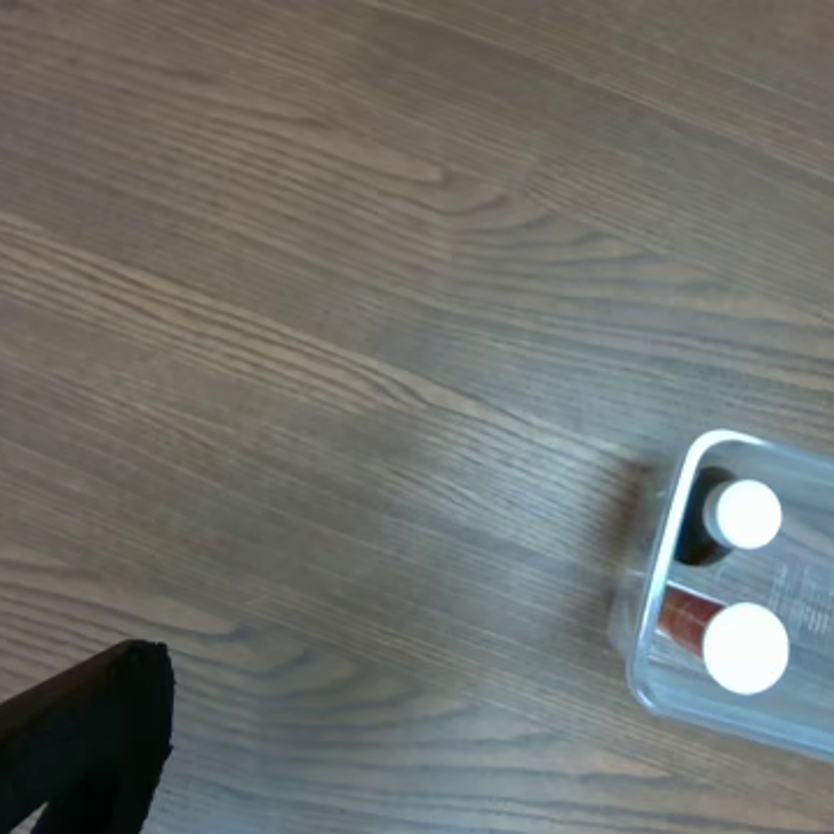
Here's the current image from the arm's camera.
object width the white cap @ x=744, y=645 (cm) = 3.4
